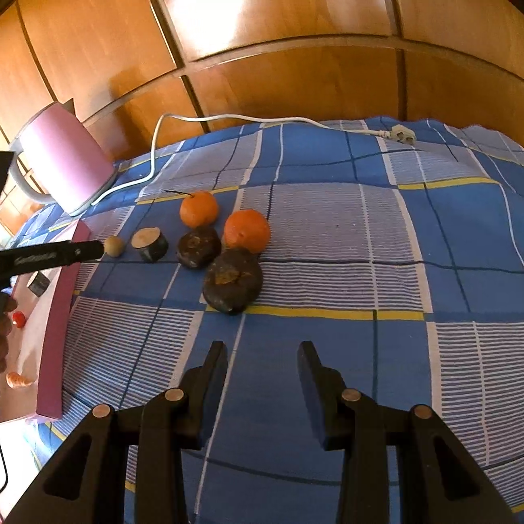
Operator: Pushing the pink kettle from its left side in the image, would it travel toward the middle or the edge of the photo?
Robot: The middle.
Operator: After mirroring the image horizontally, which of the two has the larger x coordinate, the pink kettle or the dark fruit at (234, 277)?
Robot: The pink kettle.
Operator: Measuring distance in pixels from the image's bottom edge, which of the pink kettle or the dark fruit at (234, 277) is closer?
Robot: The dark fruit.
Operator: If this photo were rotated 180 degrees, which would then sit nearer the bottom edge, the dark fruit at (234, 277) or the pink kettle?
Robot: The pink kettle.
